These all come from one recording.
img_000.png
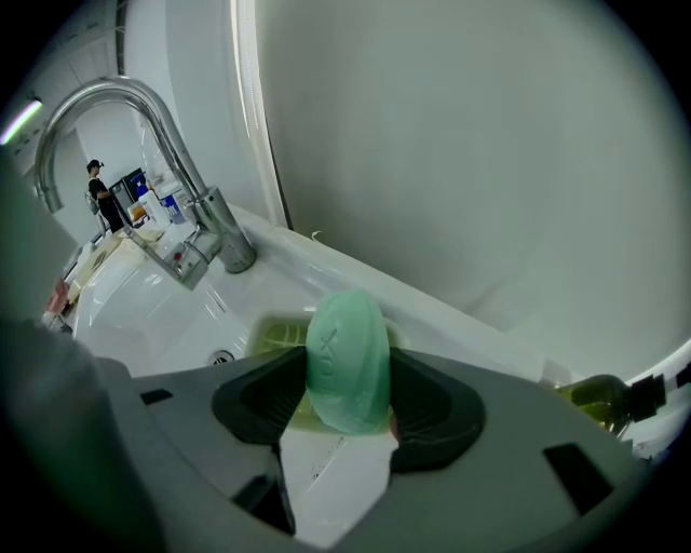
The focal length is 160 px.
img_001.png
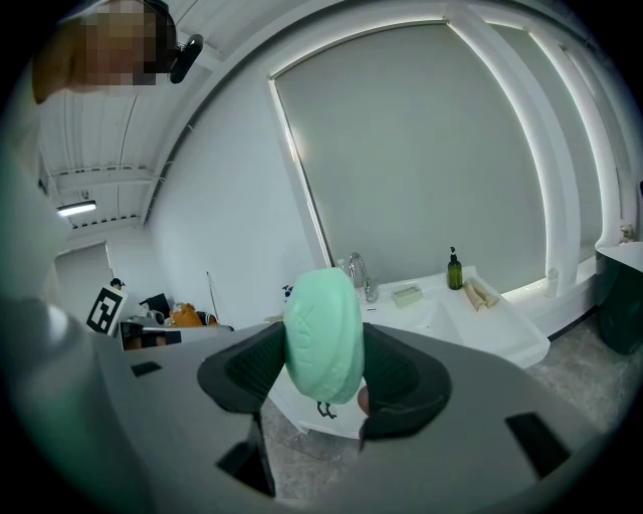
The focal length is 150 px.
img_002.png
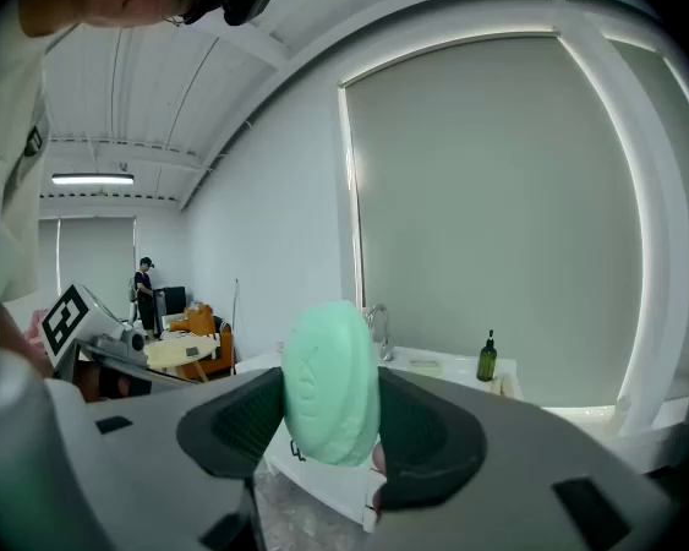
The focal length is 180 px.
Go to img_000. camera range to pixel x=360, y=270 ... 15.5 centimeters
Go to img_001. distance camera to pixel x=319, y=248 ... 95.9 centimeters
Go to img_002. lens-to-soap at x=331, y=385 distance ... 7.4 centimeters
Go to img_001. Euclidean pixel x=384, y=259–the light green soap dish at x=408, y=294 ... 33.3 centimeters
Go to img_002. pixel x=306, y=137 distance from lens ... 104.8 centimeters
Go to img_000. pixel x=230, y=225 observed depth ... 16.2 centimeters
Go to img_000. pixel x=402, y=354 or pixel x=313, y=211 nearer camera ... Pixel x=402, y=354
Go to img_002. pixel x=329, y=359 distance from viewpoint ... 7.9 centimeters
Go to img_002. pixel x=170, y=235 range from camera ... 288.2 centimeters
